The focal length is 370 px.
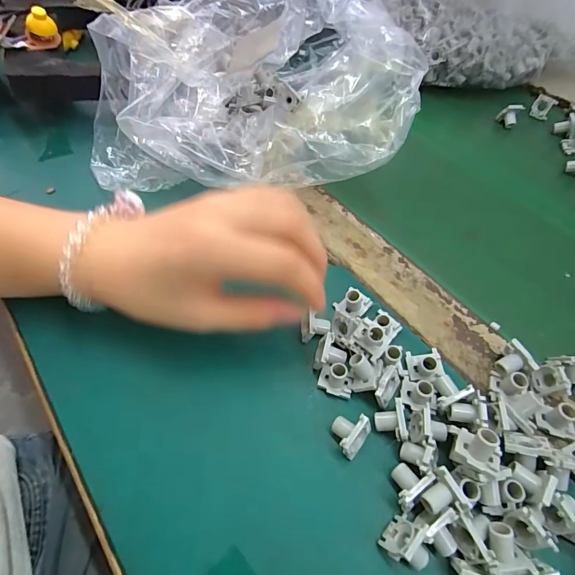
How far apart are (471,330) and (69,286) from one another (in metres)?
0.246

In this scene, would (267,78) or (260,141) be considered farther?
(267,78)

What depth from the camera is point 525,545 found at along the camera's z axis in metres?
0.177

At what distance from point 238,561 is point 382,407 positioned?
0.105 m

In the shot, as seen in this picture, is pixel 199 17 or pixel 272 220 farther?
pixel 199 17

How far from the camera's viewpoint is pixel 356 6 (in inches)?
11.29

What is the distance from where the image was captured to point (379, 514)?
0.189 m

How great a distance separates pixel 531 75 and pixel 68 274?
1.680 feet

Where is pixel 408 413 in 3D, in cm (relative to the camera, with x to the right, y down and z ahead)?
(7.0, 7.3, 21.5)

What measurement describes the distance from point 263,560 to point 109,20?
1.158 ft

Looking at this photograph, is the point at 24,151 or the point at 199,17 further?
the point at 24,151

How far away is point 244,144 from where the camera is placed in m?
0.309

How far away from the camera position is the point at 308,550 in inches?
7.11

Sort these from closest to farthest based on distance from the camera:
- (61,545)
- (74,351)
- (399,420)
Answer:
(399,420) → (74,351) → (61,545)

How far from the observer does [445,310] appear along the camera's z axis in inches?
10.04

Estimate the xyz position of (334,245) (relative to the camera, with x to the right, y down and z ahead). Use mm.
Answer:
(36, -32, 284)

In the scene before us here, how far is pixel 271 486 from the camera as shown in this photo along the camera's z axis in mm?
197

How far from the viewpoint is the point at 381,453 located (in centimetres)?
20.5

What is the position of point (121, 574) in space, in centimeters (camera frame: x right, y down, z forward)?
(-7.8, 13.6, 17.7)

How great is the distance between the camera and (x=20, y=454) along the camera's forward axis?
0.362 meters

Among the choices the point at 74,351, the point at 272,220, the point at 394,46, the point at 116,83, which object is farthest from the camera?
the point at 116,83

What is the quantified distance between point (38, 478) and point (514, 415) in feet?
1.292

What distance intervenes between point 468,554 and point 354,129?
28.5 centimetres
